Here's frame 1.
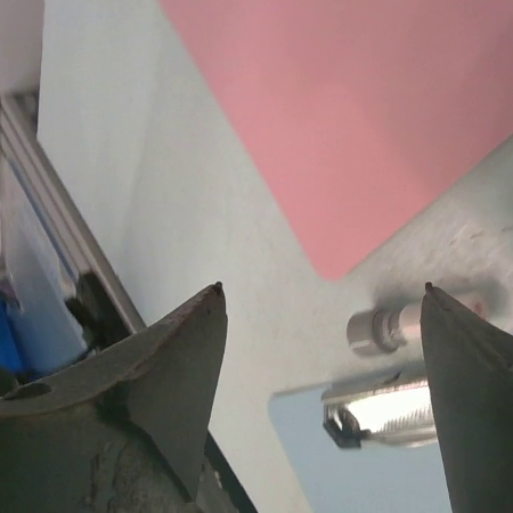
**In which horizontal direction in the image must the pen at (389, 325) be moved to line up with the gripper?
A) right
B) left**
B) left

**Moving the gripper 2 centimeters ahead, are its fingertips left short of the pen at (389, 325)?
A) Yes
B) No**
B) No

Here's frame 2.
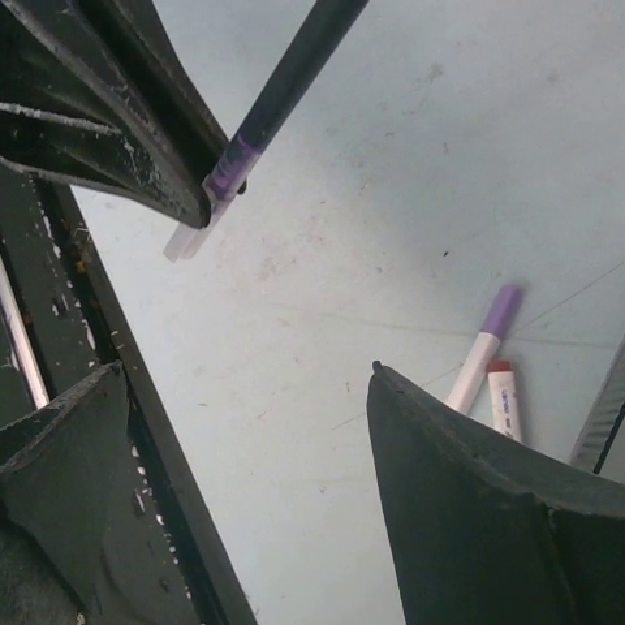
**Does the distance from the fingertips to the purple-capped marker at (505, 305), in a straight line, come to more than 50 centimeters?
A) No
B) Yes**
A) No

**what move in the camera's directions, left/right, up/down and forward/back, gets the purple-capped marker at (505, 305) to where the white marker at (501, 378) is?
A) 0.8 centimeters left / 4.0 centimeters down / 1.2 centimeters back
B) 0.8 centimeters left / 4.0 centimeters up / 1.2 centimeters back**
A) 0.8 centimeters left / 4.0 centimeters down / 1.2 centimeters back

